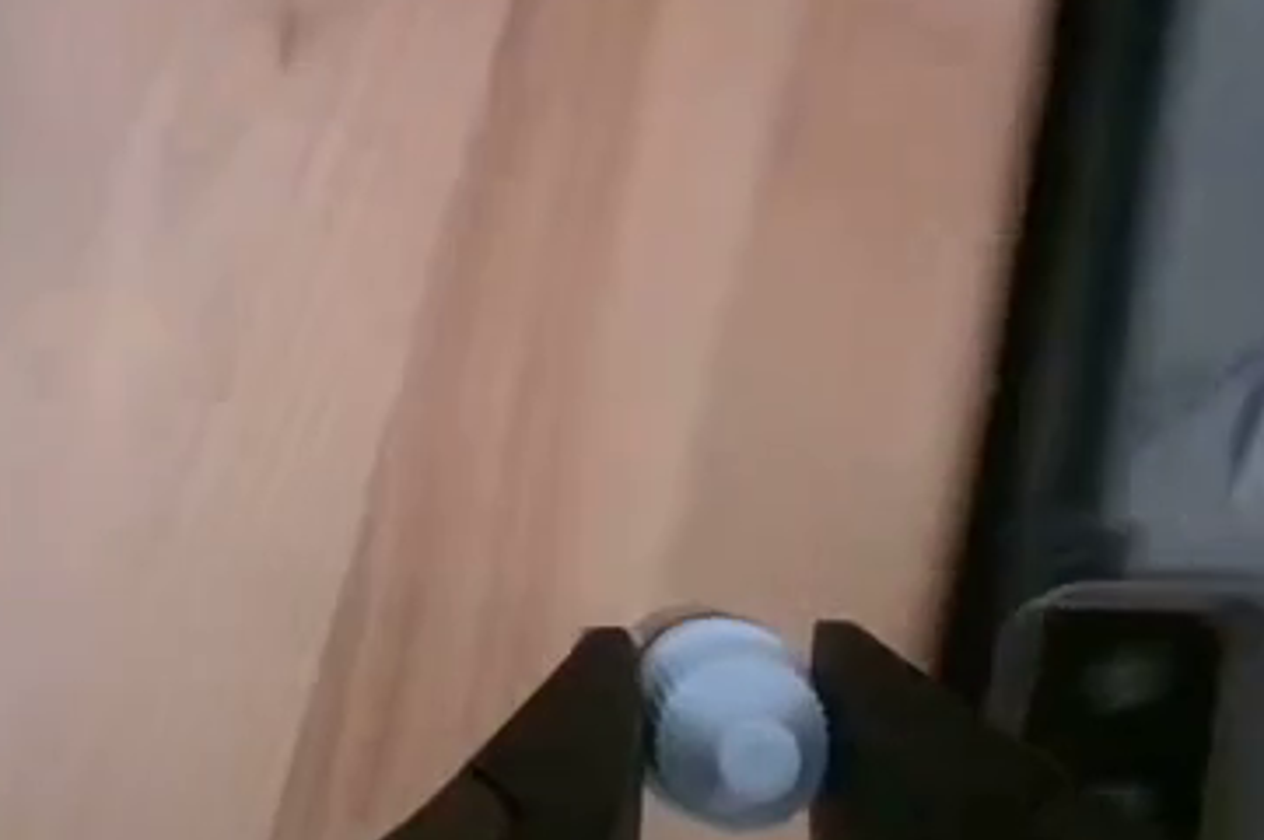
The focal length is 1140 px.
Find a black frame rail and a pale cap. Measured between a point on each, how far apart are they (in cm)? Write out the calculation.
Black frame rail: at (1062, 299), depth ≈ 20.6 cm
Pale cap: at (730, 715), depth ≈ 8.8 cm
Offset in the image plane ≈ 9.2 cm
Depth offset = 20.6 - 8.8 = 11.8 cm
Distance = sqrt(offset in the image plane^2 + depth offset^2) = sqrt(9.2^2 + 11.8^2) = 15.0 cm
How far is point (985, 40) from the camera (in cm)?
21.6
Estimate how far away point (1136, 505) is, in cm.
20.1
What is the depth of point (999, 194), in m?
0.211
